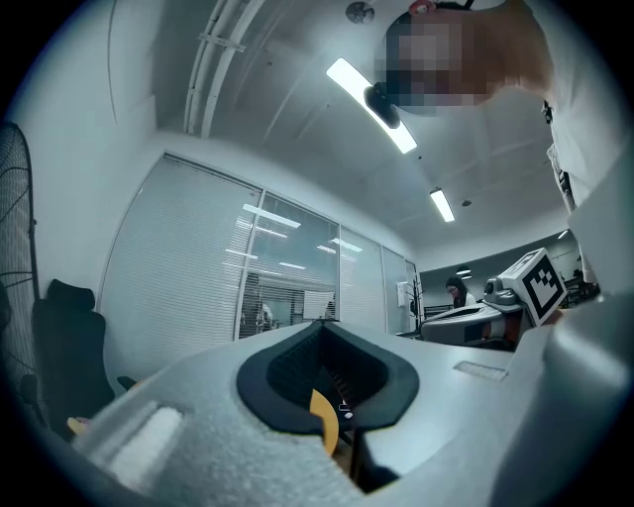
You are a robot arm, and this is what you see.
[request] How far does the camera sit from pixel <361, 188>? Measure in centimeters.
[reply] 284.2 centimeters.
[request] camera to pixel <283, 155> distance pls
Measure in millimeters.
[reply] 1779 millimeters.
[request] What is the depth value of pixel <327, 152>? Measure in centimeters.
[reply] 221.0 centimeters.
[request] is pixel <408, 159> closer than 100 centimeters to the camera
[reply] No.
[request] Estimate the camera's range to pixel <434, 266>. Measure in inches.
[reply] 139.5 inches.
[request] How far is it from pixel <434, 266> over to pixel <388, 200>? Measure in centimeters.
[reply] 232.1 centimeters.
